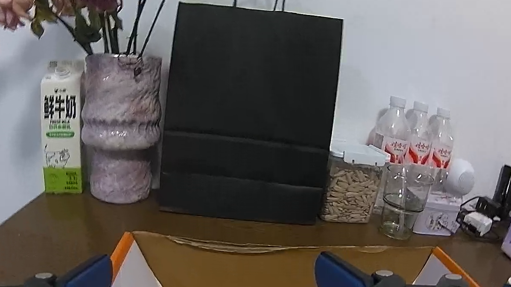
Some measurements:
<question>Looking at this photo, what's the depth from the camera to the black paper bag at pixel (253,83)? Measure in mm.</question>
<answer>About 457 millimetres.</answer>
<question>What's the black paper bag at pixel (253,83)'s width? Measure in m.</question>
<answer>About 0.254 metres.</answer>
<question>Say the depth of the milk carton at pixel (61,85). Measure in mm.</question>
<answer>About 479 millimetres.</answer>
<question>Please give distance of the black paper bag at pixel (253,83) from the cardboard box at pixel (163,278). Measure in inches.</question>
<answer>About 12.0 inches.</answer>
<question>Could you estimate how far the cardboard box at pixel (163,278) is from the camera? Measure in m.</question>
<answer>About 0.305 metres.</answer>
